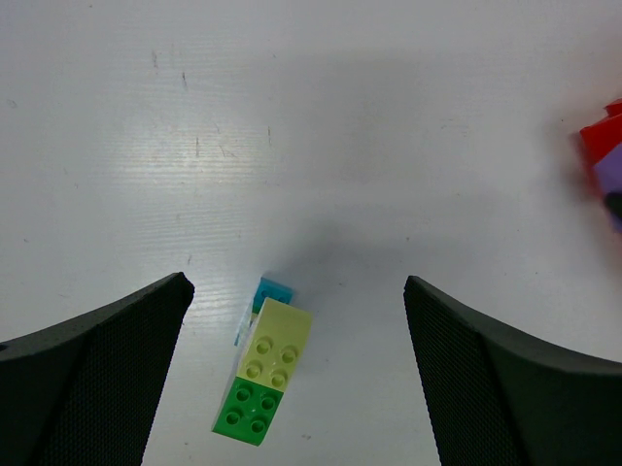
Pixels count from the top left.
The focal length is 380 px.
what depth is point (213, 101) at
32.9 cm.

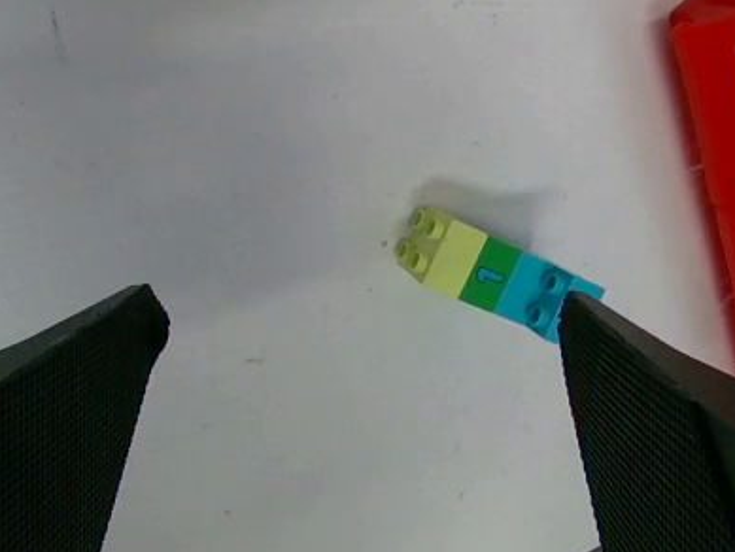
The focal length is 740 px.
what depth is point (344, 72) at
29.5 cm.

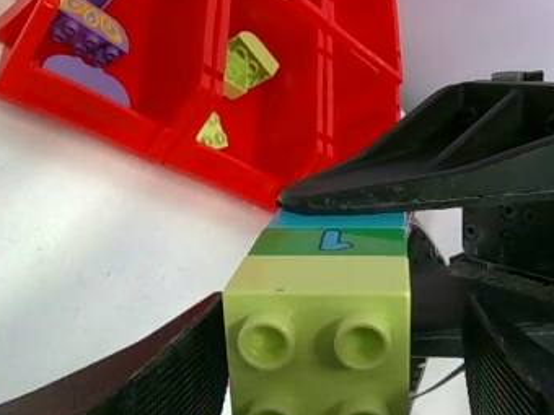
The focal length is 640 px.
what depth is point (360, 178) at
15.6 cm.

